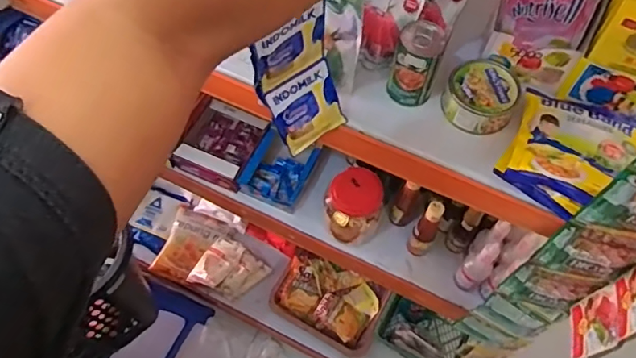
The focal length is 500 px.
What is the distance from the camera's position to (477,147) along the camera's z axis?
586mm

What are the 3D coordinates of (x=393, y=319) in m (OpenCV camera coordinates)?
(0.178, 0.332, 1.192)

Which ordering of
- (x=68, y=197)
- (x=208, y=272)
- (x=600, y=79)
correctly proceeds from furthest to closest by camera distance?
(x=208, y=272) → (x=600, y=79) → (x=68, y=197)

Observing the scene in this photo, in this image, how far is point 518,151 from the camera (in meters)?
0.522

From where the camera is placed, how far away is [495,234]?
791 millimetres

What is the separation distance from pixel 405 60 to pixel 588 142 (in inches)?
8.26

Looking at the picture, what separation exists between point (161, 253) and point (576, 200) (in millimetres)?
970

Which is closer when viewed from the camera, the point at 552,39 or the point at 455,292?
the point at 552,39

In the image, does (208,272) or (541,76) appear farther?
(208,272)

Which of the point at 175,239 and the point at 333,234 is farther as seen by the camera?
the point at 175,239

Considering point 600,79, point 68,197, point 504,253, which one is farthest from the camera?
point 504,253

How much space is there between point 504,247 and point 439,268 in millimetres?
121

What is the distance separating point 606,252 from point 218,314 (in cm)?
101.4

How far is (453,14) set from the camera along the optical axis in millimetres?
565

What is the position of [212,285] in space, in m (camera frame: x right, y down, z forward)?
(-0.247, 0.249, 1.179)

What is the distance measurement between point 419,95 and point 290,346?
895 millimetres

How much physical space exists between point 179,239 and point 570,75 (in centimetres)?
95.4

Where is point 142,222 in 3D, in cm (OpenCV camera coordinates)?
(-44.0, 11.0, 126.1)

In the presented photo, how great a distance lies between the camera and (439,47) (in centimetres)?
52.7

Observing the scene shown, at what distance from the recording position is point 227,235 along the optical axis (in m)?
1.279

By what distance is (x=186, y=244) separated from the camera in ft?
4.057

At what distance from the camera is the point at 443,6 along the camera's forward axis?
0.563m

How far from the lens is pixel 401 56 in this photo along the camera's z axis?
0.535 meters
